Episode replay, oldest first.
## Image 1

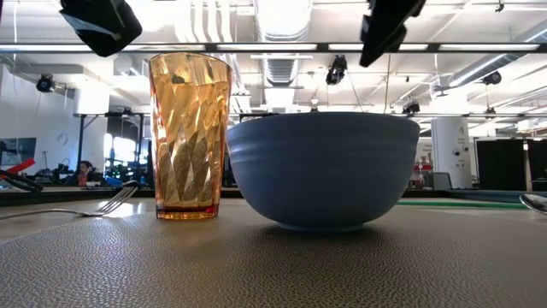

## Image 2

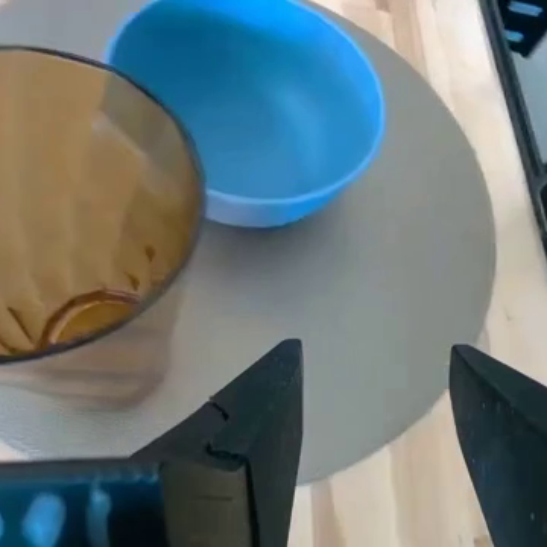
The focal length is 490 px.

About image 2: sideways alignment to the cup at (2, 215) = left by 13 centimetres
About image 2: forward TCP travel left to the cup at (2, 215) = 7 centimetres
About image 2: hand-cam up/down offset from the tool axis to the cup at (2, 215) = up by 2 centimetres
